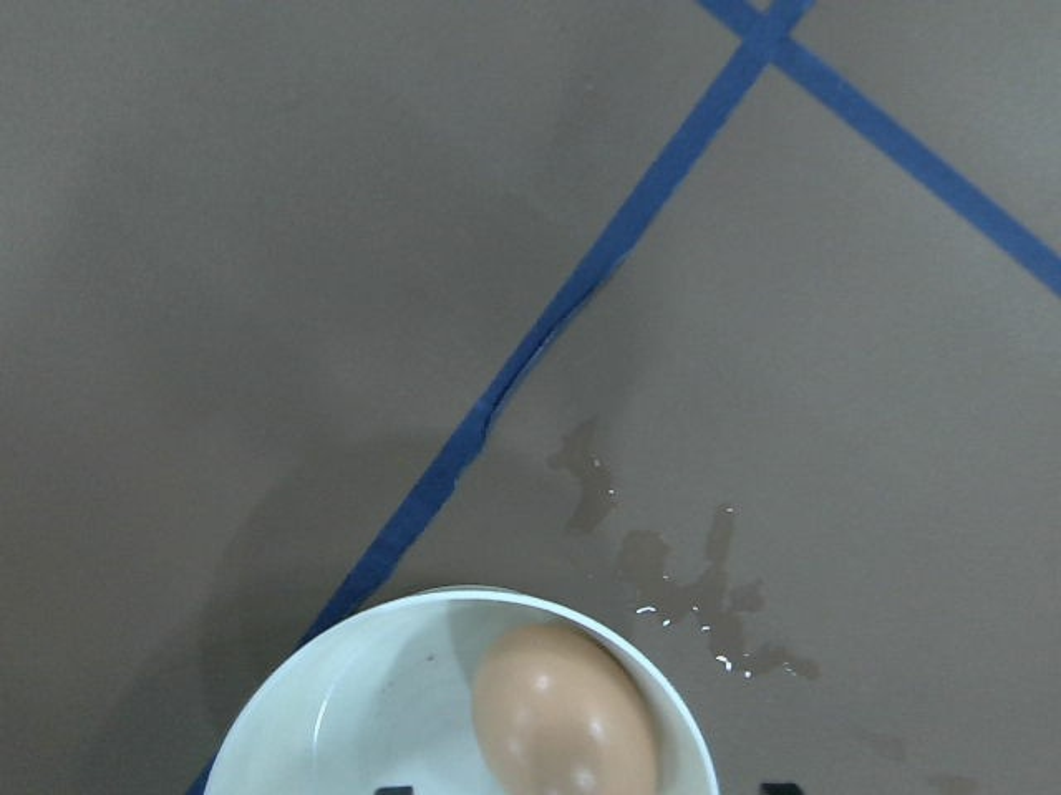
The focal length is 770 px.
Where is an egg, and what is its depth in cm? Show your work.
Location: (561, 716)
Edge pixels: (473, 709), (649, 709)
Span in the image = 649 − 473 = 176 px
True span ≈ 4.9 cm
Depth = focal length × true span / span in the image = 770 × 4.9 / 176 = 21.4 cm
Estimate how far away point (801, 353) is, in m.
0.231
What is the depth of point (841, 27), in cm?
22.8
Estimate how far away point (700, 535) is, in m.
0.231
